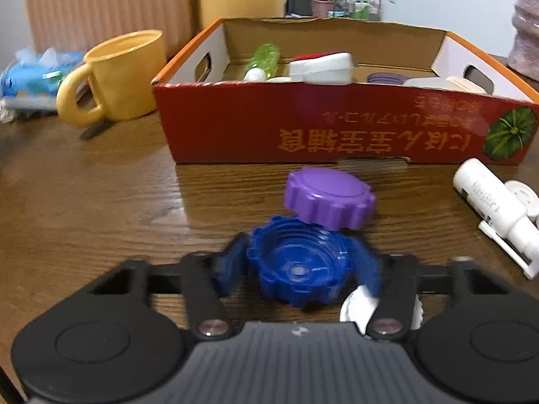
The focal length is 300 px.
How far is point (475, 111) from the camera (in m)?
0.194
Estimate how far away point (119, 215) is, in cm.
18.1
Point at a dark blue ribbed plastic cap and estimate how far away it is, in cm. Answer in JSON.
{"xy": [300, 267], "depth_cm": 14.2}
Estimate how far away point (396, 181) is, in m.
0.216
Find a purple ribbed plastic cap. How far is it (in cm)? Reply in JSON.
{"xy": [329, 197], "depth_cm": 15.1}
